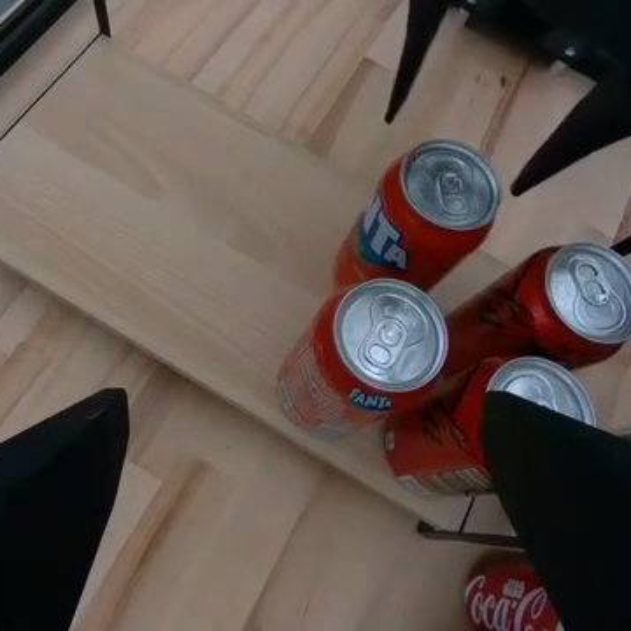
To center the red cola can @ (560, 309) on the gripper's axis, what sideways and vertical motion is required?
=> right by 0.138 m and down by 0.034 m
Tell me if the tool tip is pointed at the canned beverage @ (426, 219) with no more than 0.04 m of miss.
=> nope
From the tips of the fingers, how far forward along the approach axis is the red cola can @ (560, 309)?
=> 0.167 m
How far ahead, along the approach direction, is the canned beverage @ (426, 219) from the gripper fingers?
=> 0.193 m
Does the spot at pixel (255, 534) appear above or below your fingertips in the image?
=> below
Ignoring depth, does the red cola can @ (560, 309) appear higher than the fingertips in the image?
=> yep
